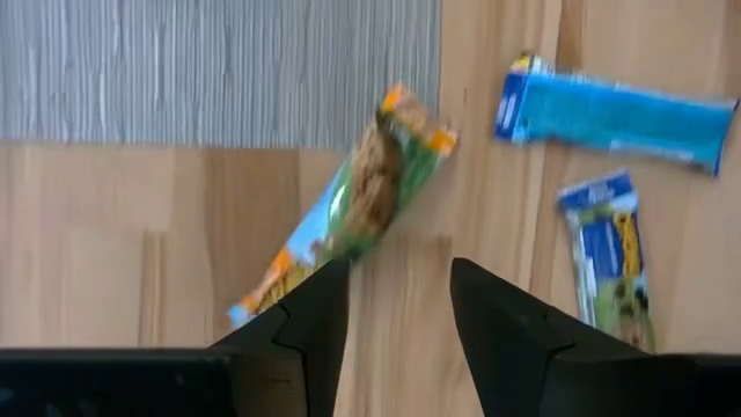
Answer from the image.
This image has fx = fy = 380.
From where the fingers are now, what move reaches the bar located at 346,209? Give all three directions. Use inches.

left: 0.9 in, up: 0.0 in, forward: 2.2 in

